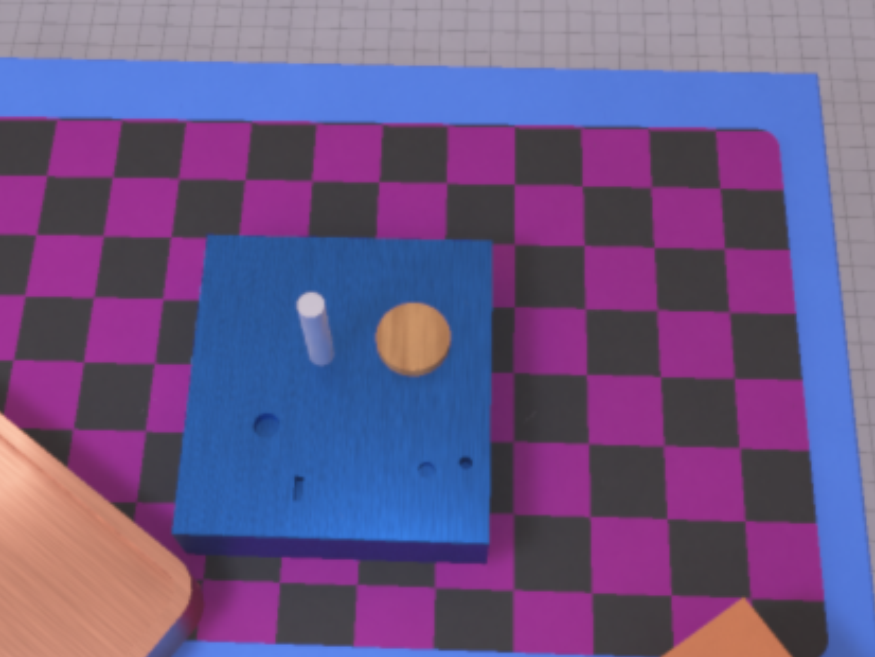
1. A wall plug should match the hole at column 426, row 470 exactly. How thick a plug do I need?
0.8cm
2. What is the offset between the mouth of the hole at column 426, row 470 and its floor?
0.5cm
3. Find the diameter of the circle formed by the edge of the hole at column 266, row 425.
1.2cm
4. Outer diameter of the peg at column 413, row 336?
3.4cm
